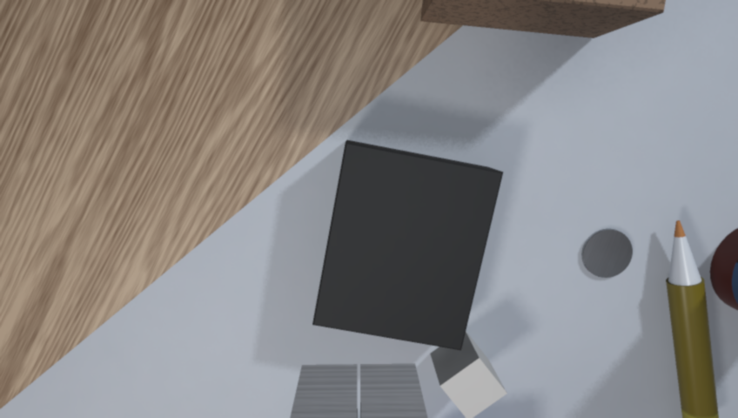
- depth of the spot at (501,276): 0.246m
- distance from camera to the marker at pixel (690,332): 0.237m
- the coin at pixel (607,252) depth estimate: 0.243m
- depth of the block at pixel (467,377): 0.221m
